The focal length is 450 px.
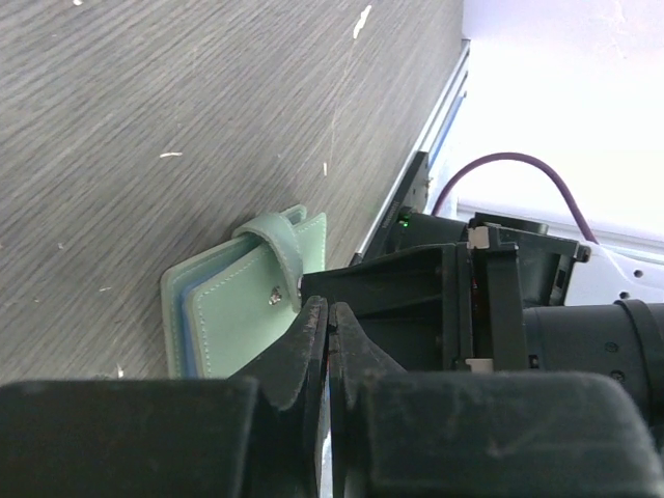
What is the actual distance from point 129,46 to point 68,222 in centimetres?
5.3

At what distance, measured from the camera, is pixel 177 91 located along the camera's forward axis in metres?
0.148

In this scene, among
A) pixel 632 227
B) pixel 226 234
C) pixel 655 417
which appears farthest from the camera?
pixel 632 227

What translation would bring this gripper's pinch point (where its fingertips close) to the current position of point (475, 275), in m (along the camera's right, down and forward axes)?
(0.056, -0.009, 0.017)

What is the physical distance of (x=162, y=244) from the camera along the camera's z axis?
0.157 meters

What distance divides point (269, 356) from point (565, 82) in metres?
0.592

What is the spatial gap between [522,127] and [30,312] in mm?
634

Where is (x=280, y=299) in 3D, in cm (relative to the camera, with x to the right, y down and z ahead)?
(-2.4, 2.4, 21.4)

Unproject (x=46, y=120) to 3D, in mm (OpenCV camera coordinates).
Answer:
(-71, -32, 110)

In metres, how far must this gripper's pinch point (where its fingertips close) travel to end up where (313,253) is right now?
0.090

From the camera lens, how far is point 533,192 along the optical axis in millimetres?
683

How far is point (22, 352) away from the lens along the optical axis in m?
0.118

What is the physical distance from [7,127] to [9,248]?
29 millimetres

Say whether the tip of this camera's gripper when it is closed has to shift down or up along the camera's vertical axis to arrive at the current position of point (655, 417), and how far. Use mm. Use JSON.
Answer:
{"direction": "down", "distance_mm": 30}

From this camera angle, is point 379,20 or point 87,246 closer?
point 87,246

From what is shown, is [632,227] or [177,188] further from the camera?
[632,227]

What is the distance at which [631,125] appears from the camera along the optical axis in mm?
552

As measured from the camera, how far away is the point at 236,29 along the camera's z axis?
166mm

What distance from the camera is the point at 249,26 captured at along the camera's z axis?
173mm

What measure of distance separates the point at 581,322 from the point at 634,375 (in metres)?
0.022

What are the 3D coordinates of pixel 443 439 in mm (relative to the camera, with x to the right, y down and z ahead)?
(8, 13, 31)

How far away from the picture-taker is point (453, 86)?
0.534 meters

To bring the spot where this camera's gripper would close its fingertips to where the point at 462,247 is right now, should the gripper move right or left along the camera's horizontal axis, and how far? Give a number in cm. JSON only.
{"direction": "right", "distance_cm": 5.3}

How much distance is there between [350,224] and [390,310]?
0.496ft

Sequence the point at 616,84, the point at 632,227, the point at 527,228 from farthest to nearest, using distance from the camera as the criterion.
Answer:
1. the point at 632,227
2. the point at 616,84
3. the point at 527,228

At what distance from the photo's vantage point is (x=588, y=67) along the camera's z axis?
52.4 centimetres

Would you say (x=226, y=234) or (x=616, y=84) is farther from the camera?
(x=616, y=84)
